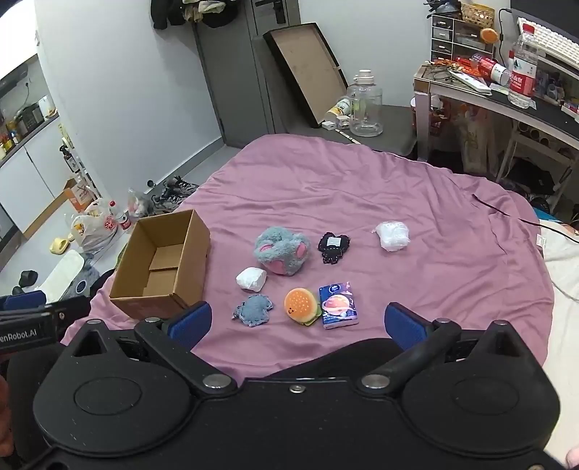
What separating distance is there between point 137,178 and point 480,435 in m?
1.701

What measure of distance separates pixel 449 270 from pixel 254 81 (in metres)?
1.397

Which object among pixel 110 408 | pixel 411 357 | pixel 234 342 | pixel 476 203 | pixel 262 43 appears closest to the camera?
pixel 110 408

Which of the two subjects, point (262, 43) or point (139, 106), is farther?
point (139, 106)

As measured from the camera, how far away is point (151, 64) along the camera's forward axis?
1129mm

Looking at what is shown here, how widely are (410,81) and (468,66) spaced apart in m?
0.331

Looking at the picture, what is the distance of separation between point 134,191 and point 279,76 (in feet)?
3.186

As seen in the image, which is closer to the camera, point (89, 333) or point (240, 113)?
point (89, 333)

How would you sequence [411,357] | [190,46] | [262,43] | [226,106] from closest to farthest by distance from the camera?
1. [411,357]
2. [262,43]
3. [190,46]
4. [226,106]

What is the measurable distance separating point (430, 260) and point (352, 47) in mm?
979

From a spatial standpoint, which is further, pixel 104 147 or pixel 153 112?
pixel 153 112

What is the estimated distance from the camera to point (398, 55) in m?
0.847

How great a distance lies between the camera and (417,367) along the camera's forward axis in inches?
2.45

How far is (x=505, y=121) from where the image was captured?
674 millimetres

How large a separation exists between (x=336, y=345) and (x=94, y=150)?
4.845ft

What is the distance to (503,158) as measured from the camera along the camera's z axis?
73.9cm

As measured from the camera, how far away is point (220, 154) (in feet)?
5.775

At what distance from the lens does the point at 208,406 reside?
0.048m

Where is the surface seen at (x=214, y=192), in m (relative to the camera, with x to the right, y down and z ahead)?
(-0.214, -0.119, 0.676)

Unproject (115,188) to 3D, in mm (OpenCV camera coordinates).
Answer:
(-1026, -281, 1269)

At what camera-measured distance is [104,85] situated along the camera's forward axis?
0.965 meters

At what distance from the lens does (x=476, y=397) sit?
43 millimetres

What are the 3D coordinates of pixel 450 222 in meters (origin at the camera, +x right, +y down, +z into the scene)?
(0.319, -0.033, 0.498)
